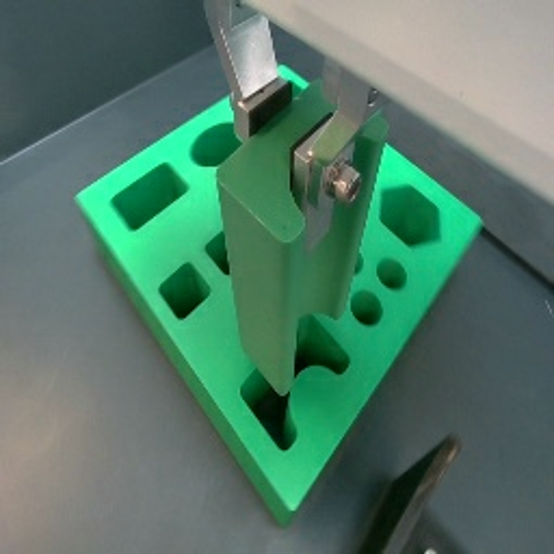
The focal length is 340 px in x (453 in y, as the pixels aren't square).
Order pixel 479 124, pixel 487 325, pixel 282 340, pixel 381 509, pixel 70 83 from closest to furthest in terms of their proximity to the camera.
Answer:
pixel 479 124 < pixel 282 340 < pixel 381 509 < pixel 487 325 < pixel 70 83

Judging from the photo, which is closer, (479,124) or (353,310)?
(479,124)

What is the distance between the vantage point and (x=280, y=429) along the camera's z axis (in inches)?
9.15

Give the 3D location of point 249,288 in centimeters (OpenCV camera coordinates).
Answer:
(-0.9, 0.4, 14.3)

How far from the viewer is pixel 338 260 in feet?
0.560

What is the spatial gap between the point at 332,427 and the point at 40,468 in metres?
0.187

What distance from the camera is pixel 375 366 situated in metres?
0.208

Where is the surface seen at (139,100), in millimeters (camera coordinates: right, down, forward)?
(-154, -155, 394)

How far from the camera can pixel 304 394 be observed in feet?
0.646

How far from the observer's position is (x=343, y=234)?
0.159 m

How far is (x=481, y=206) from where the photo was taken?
0.328 metres

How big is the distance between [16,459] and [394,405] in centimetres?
25.9

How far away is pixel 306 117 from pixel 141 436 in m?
0.189

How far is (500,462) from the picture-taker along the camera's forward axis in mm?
235

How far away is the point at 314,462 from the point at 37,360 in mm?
208

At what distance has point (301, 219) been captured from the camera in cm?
11.2

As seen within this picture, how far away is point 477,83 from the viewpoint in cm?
6.2

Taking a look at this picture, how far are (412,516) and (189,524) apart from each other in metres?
0.130

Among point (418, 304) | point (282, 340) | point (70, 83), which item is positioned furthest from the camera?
point (70, 83)

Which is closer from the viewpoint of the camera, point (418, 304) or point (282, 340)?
point (282, 340)

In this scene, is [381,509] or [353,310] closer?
[381,509]

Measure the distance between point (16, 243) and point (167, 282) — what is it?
0.547 ft

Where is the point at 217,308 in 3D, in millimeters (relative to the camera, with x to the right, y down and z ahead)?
(-34, 15, 219)
